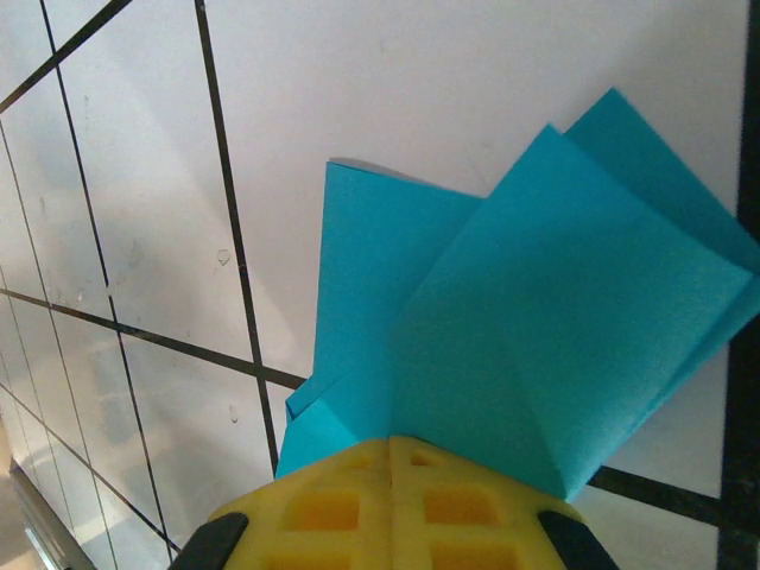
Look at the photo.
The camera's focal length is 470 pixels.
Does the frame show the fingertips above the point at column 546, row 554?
Yes.
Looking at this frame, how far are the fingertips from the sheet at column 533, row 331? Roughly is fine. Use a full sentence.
From the fingertips, the distance to the sheet at column 533, row 331 comes to 5 cm.
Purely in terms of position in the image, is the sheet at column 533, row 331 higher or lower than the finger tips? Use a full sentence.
The sheet at column 533, row 331 is higher in the image.
